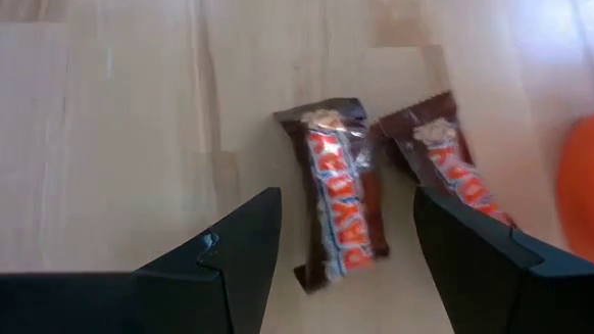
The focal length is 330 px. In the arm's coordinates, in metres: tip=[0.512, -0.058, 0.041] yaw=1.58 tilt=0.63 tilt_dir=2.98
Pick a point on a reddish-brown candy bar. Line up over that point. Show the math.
Reddish-brown candy bar: at (323, 125)
Spot straight below the gripper: (346, 210)
Gap right in the image ≈ -0.009 m
Gap up in the image ≈ 0.034 m
Image right, in the arm's axes = (cos(yaw), sin(yaw)) = (cos(1.58), sin(1.58)) = (-0.009, 1.000)
Image up, in the arm's axes = (-sin(yaw), cos(yaw)) = (-1.000, -0.009)
Move = gap right × image right + gap up × image up = -0.009 × (-0.009, 1.000) + 0.034 × (-1.000, -0.009) = (-0.034, -0.009) m
Goal = tip + move = (0.512, -0.058) + (-0.034, -0.009) = (0.478, -0.067) m
Length of the move = √((-0.034)² + (-0.009)²) = 0.035 m
Lined up before the move (within 0.02 m)? 0.035 ≥ 0.02, so no
